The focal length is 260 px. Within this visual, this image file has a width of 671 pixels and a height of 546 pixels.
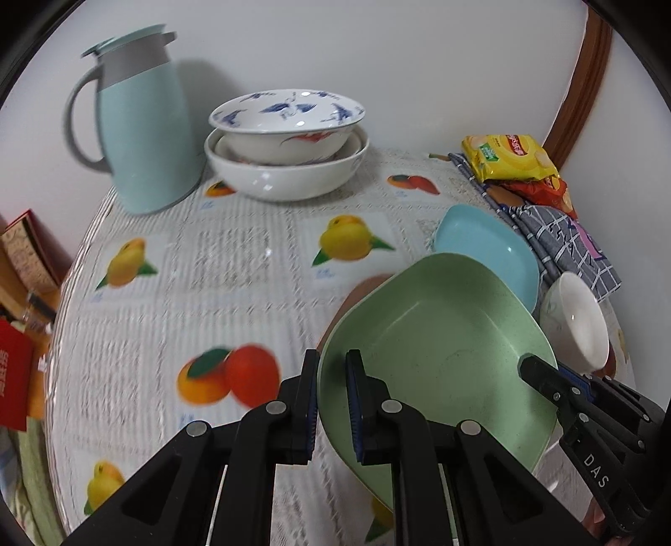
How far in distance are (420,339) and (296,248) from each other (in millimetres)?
153

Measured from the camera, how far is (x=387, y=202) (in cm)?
30.2

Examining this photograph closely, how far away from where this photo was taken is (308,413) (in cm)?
7.8

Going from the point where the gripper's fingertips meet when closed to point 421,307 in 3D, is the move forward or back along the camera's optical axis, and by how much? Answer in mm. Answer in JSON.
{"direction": "forward", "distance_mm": 20}

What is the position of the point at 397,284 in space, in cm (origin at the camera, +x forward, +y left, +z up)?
(13.8, -3.6, 0.4)

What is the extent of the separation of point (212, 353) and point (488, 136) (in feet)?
1.74

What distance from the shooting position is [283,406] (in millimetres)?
77

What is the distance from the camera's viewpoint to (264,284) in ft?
0.73

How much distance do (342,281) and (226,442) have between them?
18.1 centimetres

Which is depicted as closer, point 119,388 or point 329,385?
point 329,385

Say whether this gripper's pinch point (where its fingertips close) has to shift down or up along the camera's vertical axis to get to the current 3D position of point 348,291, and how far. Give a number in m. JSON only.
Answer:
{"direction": "up", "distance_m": 0.035}

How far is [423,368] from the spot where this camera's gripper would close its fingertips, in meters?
0.05

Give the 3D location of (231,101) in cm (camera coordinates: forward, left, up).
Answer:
(24.8, 13.0, 24.8)

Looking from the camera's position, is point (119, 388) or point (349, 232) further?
point (349, 232)

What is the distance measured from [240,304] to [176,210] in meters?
0.17

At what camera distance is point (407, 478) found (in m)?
0.05

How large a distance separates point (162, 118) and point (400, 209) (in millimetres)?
304

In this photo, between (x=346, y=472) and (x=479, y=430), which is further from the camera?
(x=346, y=472)

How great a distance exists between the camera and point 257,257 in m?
0.24

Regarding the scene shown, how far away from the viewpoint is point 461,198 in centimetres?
34.4

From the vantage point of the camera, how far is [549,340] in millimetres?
198

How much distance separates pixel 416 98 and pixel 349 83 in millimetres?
124

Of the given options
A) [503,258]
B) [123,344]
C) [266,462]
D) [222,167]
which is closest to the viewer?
[266,462]

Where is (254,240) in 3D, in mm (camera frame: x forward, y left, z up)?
(248, 77, 52)

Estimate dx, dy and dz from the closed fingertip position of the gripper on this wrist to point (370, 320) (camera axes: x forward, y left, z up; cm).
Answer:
(0.1, -2.0, 2.0)

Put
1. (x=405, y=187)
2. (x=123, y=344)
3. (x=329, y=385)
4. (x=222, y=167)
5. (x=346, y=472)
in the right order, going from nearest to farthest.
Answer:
1. (x=329, y=385)
2. (x=346, y=472)
3. (x=123, y=344)
4. (x=222, y=167)
5. (x=405, y=187)

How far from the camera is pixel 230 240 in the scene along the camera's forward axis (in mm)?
246
